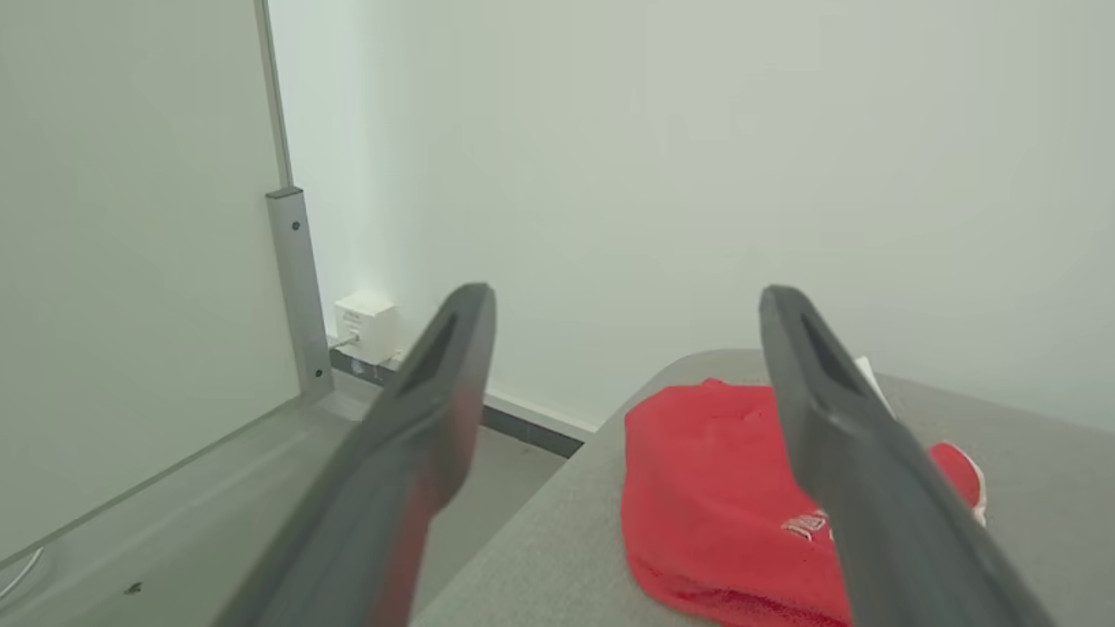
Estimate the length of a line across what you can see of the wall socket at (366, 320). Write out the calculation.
Real span ≈ 11.8 cm
Edge pixels: (365, 292), (368, 362)
Span in pixels = √((368 − 365)² + (362 − 292)²) = 70 px
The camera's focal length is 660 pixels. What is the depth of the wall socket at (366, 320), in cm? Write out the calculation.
Depth = focal length × real span / span in pixels = 660 × 11.8 / 70 = 111.3 cm
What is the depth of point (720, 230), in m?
0.733
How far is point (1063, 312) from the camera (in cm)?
59.1
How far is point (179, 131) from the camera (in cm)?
74.9
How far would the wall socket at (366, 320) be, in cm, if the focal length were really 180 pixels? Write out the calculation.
Depth = focal length × real span / span in pixels = 180 × 11.8 / 70 = 30.3 cm
